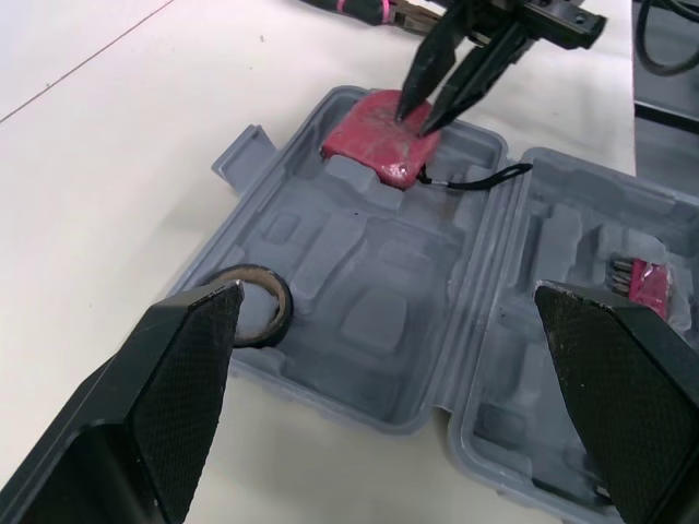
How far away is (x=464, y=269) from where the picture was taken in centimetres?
20.8

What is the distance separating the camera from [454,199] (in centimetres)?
23.9

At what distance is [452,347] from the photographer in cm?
18.3

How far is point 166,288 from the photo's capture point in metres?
0.202

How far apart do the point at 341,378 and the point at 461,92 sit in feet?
0.514

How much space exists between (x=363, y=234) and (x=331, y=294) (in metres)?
0.039

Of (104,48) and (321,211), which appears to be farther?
(104,48)

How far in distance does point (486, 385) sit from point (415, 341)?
0.035 meters

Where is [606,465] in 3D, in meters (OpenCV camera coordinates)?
(0.045, 0.036, 0.074)

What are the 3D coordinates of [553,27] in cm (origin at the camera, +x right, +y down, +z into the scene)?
(9.8, -11.4, 20.4)

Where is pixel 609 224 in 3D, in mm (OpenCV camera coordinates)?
(144, -21, 235)

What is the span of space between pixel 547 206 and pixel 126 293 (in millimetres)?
225

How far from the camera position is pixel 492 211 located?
0.747 feet

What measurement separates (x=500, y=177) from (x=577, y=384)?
6.83 inches

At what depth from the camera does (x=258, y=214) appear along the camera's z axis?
8.71 inches

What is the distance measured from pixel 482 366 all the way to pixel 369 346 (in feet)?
0.156

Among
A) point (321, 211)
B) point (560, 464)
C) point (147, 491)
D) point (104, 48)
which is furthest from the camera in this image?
point (104, 48)

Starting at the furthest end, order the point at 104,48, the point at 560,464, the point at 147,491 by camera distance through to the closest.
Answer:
the point at 104,48 > the point at 560,464 > the point at 147,491

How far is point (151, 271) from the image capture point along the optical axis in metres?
0.207

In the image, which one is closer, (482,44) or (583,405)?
(583,405)

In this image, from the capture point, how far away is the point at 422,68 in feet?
0.759

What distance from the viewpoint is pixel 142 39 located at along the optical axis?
0.334 metres

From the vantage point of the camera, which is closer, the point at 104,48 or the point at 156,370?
the point at 156,370
